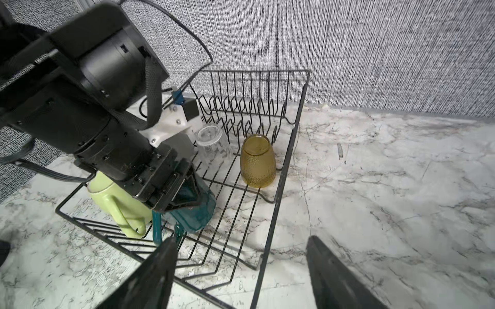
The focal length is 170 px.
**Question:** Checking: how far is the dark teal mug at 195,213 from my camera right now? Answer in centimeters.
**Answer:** The camera is 26cm from the dark teal mug at 195,213.

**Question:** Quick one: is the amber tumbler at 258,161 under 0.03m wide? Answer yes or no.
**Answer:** no

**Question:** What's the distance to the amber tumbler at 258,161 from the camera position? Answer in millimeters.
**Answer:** Around 301mm.

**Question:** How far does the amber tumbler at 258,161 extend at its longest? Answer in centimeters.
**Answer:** That's around 10cm.

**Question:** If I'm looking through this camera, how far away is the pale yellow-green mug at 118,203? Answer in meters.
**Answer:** The camera is 0.28m from the pale yellow-green mug at 118,203.

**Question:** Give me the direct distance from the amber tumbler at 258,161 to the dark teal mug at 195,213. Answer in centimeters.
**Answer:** My estimate is 13cm.

